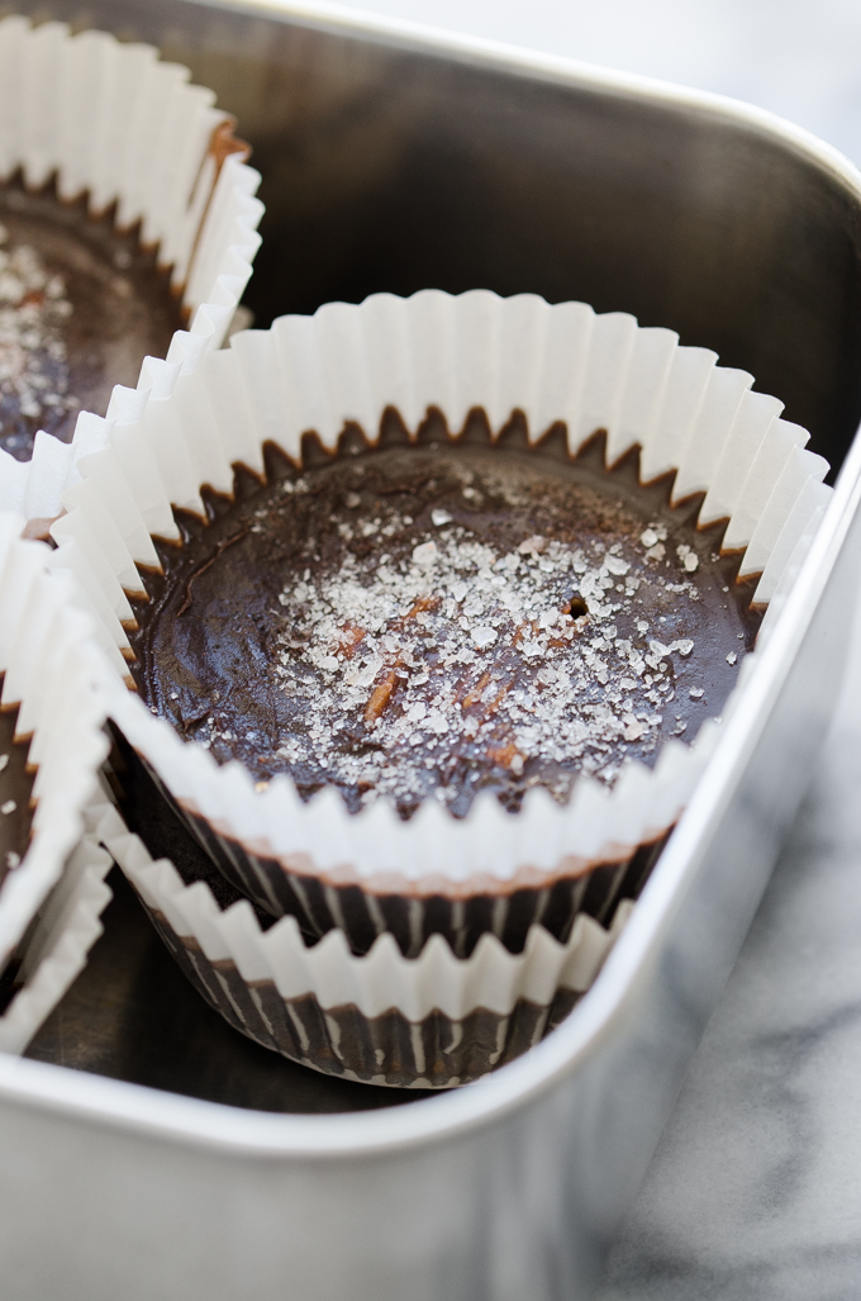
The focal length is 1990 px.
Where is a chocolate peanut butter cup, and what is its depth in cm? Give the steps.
Location: (386, 604)
Edge pixels: (122, 729), (818, 459)
Apparent size = sqrt((818 - 122)^2 + (729 - 459)^2) = 747 px
Physical size: about 6.6 cm
Distance from the camera = focal length * physical size / apparent size = 1990 * 6.6 / 747 = 17.6 cm
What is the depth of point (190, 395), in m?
0.178
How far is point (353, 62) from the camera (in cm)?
20.0
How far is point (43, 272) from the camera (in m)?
0.216
